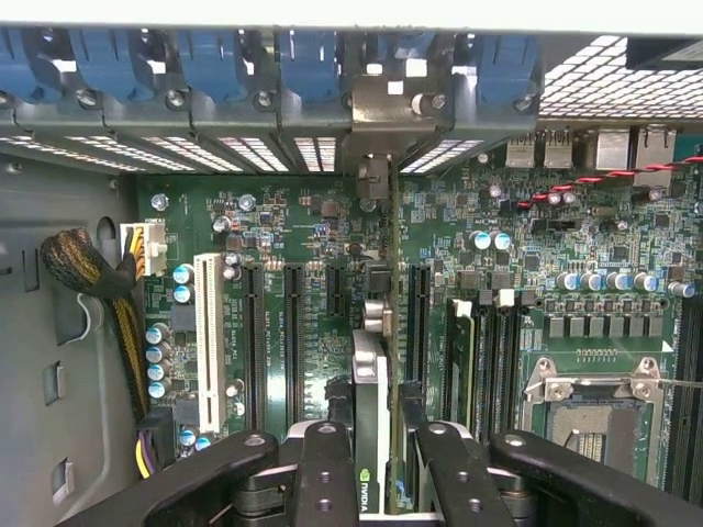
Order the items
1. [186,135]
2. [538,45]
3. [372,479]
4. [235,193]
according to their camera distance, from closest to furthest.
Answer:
[538,45] → [186,135] → [372,479] → [235,193]

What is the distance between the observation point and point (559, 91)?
0.143 meters

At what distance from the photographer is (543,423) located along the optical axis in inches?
8.90

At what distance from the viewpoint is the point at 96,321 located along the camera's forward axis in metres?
0.169

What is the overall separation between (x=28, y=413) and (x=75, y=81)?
0.112 meters

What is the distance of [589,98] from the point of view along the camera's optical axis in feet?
0.491

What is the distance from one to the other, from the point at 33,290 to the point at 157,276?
2.52 inches

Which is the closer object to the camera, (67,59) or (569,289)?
(67,59)

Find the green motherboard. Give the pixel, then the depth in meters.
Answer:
[614, 331], 0.216 meters

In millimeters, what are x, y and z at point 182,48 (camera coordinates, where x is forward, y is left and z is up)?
(83, 33, 43)

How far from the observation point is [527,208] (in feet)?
0.652

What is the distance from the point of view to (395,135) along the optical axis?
4.33 inches

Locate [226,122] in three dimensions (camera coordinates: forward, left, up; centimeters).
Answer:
(10.1, 2.9, 3.4)

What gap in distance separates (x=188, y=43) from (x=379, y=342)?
109mm

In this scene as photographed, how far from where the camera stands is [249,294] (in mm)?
206

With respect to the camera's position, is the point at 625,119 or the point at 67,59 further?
the point at 625,119

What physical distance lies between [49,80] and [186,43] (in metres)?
0.034

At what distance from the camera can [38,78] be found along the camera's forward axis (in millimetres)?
89
